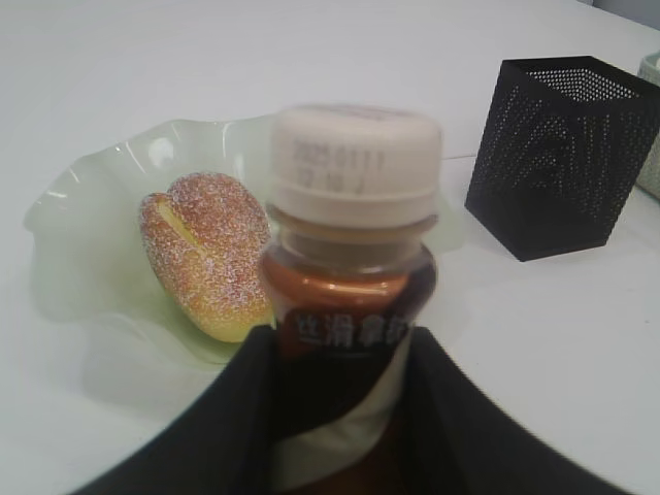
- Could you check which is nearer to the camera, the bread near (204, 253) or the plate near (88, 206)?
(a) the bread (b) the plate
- a
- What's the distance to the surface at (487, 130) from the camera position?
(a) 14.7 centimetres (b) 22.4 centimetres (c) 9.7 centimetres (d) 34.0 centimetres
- d
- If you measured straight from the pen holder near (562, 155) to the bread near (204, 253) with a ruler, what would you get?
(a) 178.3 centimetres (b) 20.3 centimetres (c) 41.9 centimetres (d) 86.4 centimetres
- b
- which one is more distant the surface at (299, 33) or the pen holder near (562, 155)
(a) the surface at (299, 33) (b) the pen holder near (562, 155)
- a
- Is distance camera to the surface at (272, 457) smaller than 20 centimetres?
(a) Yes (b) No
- a
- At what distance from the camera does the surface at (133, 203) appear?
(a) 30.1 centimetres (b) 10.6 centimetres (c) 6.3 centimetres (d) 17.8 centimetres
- a
